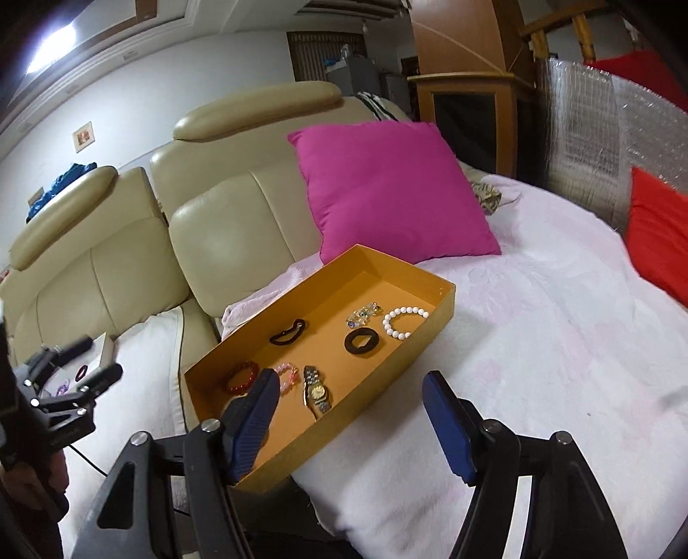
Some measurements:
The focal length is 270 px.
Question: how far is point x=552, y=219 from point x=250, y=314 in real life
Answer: distance from point x=250, y=314 to point x=552, y=219 is roughly 725 mm

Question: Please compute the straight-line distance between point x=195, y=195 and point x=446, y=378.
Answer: A string stretched from point x=195, y=195 to point x=446, y=378 would measure 642 mm.

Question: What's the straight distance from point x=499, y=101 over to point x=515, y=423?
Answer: Between point x=499, y=101 and point x=515, y=423, the distance is 920 mm.

